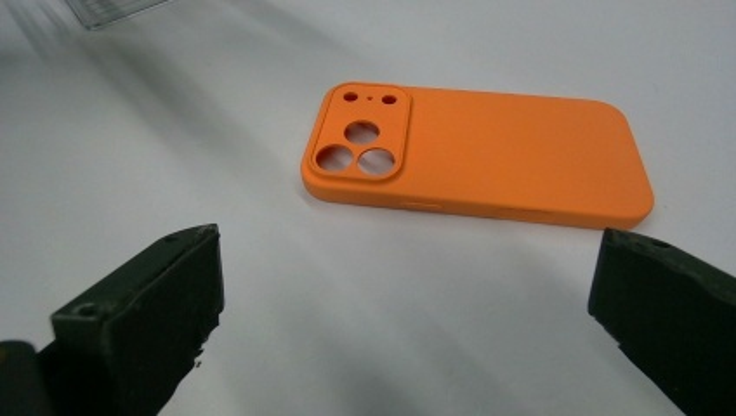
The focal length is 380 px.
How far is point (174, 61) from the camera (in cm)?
24.9
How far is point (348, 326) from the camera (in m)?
0.14
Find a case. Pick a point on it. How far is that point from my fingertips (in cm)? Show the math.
Where the fingertips would meet: pixel (398, 229), depth ≈ 11.2 cm
Case: pixel (485, 156), depth ≈ 17.2 cm
Ahead = object depth − fingertip depth = 17.2 − 11.2 = 6.0 cm
Right of the fingertips ≈ 4.5 cm
Down from the fingertips ≈ -3.0 cm
Total distance = √(ahead² + right² + down²) = √(6.0² + 4.5² + (-3.0)²) = 8.1 cm
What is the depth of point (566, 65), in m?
0.23
